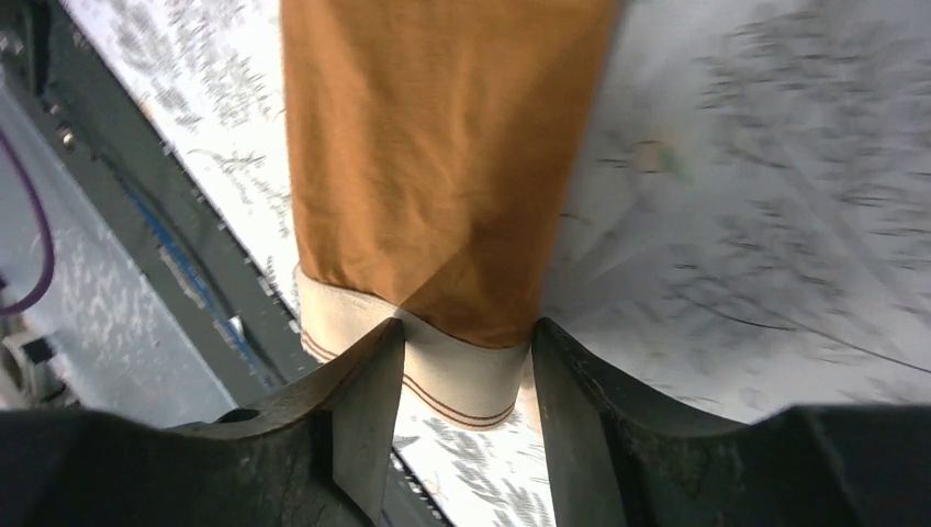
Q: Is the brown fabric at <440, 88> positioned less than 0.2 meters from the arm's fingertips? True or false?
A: True
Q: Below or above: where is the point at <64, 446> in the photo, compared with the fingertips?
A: Below
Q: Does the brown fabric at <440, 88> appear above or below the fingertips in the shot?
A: Above
